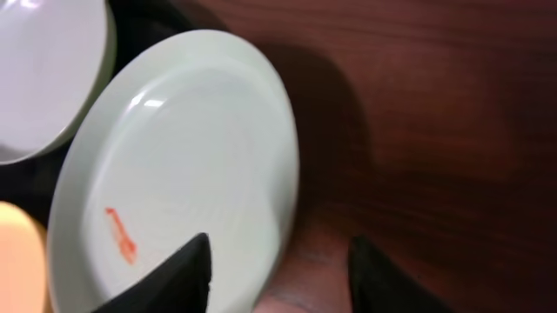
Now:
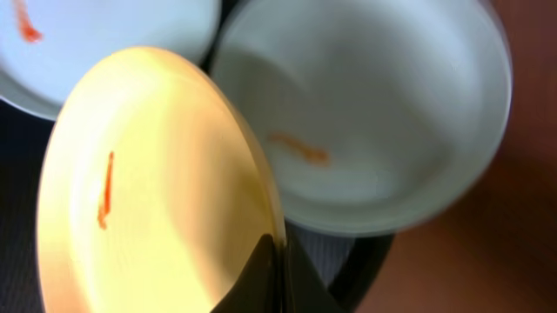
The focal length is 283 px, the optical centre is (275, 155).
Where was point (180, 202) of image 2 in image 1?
out of view
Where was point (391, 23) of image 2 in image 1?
[243, 115]
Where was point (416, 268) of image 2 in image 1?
out of view
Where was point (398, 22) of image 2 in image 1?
[249, 114]
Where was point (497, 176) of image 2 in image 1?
out of view
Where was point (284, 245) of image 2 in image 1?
on the gripper
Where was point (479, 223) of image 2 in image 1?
out of view
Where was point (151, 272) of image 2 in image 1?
out of view
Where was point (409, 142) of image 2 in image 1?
hidden
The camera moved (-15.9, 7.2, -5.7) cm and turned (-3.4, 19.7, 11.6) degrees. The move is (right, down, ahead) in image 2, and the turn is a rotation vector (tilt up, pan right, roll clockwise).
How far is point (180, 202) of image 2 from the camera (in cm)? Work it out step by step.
Same point in image 1: out of view, so can't triangulate
Estimated depth: about 11.2 cm
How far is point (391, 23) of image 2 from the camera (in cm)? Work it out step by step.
Same point in image 1: (243, 115)
Lens distortion: small
Corrected for the turn = (243, 115) rotated by (3.4, -19.7, -11.6) degrees = (125, 111)
Parallax in x = 125 - 391 = -266 px
Pixels from centre = 125 - 275 = -150 px
Depth = (focal length * move right - pixels from centre * move ahead) / parallax = (283 * (-15.9) - (-150) * (-5.7)) / (-266) = (-4499.7 - 855) / (-266) = -5354.7 / (-266) = 20.1 cm
